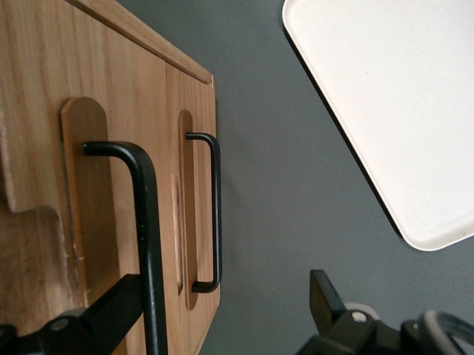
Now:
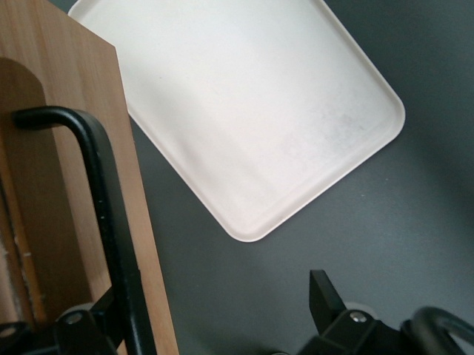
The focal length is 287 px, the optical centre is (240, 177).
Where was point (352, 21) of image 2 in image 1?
out of view
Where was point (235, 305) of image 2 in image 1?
[387, 308]
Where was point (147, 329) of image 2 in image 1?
on the gripper
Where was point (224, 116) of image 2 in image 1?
[428, 122]
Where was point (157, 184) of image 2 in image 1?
[337, 178]
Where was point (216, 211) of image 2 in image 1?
[393, 215]
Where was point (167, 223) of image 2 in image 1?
[337, 218]
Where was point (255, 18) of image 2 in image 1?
out of view
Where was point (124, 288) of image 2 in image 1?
on the gripper
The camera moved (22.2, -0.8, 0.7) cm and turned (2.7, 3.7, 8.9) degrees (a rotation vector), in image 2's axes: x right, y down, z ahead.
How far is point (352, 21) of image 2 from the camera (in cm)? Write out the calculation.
In image 1: out of view, so can't triangulate
Estimated depth ≈ 33.8 cm
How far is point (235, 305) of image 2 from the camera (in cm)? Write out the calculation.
In image 1: (387, 308)
Lens distortion: small
Without the rotation = (387, 308) rotated by (-2.7, -3.7, -8.9) degrees = (386, 297)
Parallax in x = 386 - 235 = 151 px
Pixels from centre = 386 - 240 = 146 px
Depth = (focal length · move right - pixels from centre · move ahead) / parallax = (287 · 22.2 - 146 · 0.7) / 151 = (6371.4 - 102.2) / 151 = 6269.2 / 151 = 41.5 cm
